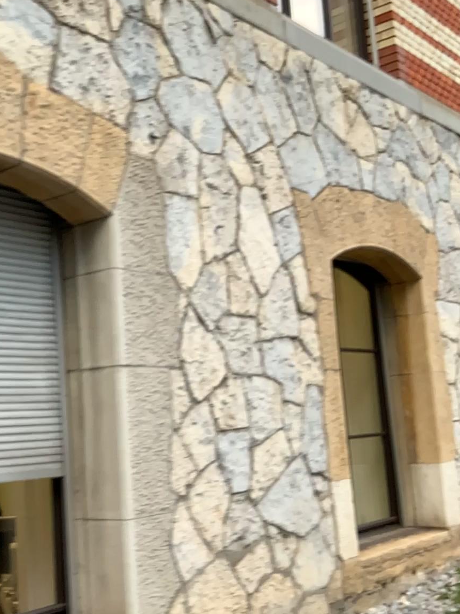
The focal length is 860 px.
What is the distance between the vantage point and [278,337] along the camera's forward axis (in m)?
4.76

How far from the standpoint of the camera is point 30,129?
355 centimetres

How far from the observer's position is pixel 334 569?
4981 millimetres

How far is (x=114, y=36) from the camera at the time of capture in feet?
13.3

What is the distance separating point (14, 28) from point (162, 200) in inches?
42.5

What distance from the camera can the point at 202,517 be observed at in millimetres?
4078

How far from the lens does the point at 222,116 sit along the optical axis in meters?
4.69

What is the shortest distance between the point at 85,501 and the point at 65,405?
45 cm

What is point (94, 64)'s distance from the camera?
3928 mm

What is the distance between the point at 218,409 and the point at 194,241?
86 cm

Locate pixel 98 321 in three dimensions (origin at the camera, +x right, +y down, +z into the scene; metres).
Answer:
(-0.61, 0.07, 3.93)

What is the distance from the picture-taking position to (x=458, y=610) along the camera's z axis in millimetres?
3714

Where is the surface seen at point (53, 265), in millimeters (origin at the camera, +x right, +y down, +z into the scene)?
(-831, -197, 4016)

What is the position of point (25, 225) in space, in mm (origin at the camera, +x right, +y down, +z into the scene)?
(-946, -379, 3937)

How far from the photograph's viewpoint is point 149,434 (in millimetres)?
3842
